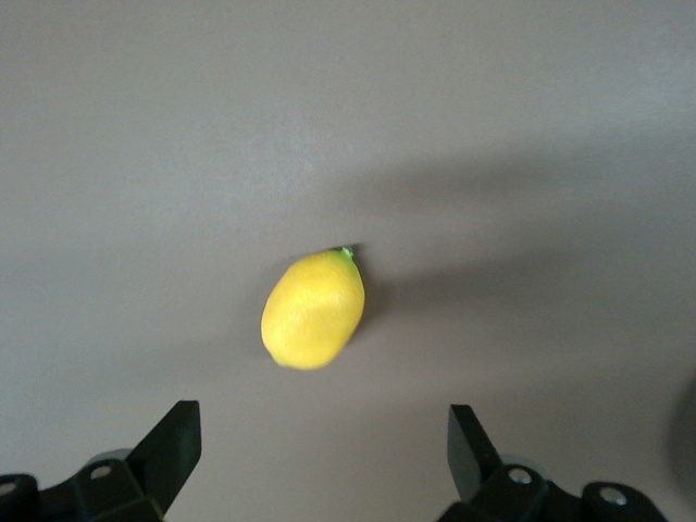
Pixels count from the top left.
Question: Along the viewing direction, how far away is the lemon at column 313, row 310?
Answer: The depth is 272 mm.

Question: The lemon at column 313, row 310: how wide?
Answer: Approximately 61 mm.

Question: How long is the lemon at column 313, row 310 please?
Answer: close to 86 mm

